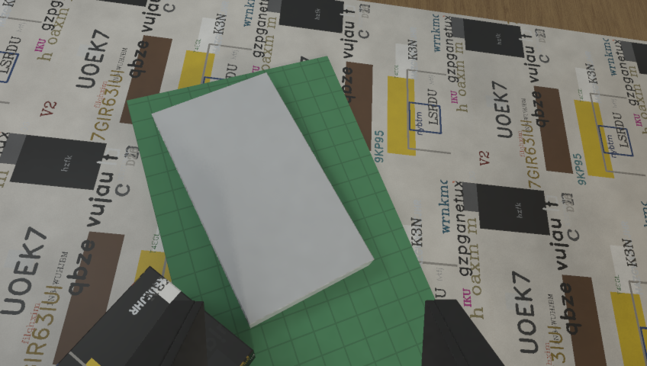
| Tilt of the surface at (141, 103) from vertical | 90° |
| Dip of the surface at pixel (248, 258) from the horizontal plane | 0° |
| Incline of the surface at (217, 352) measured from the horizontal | 0° |
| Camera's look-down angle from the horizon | 66° |
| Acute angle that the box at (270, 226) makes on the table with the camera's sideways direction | 61° |
